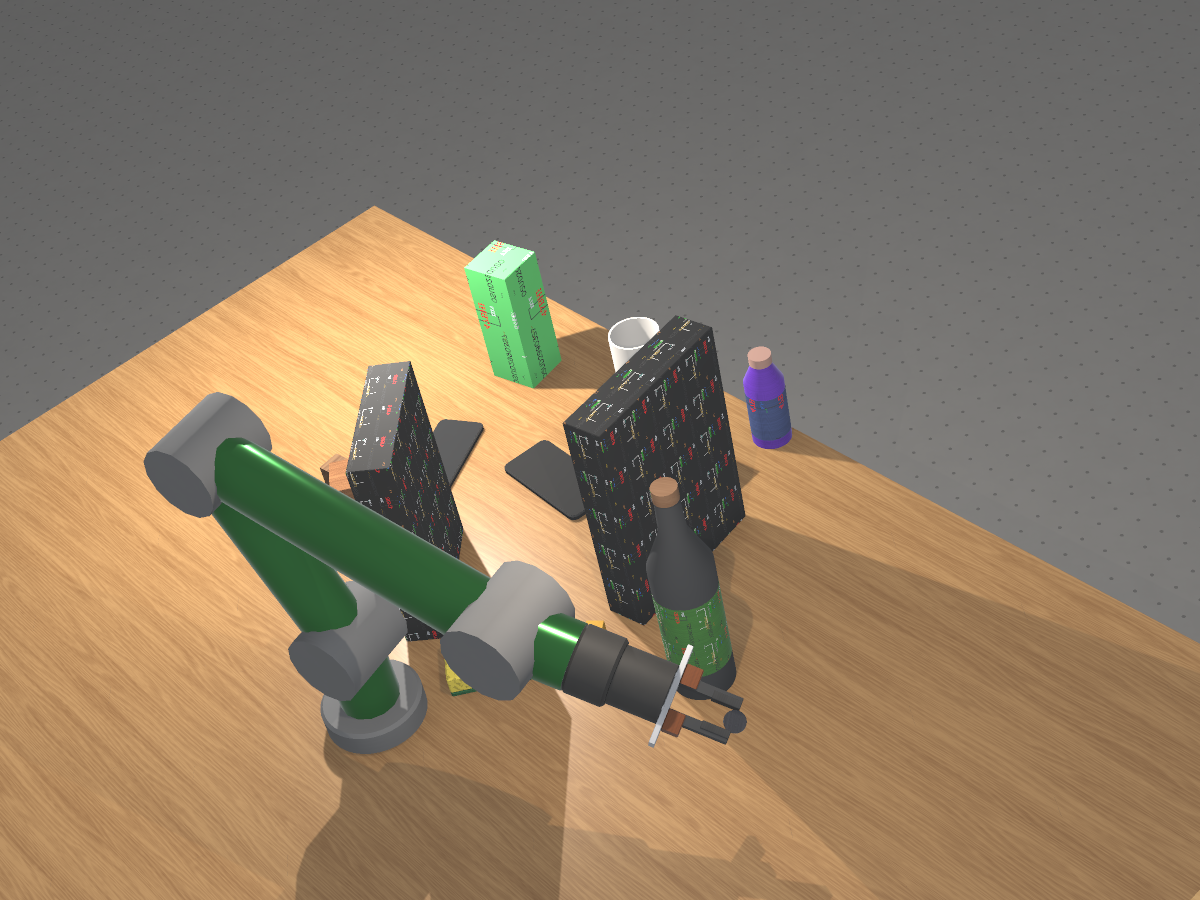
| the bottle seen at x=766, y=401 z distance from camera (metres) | 2.39 |
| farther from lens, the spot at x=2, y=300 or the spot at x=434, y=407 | spot at x=2, y=300 |
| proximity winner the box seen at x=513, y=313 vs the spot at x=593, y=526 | spot at x=593, y=526 |
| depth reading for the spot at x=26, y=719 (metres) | 2.32 |
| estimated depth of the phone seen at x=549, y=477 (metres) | 2.47 |
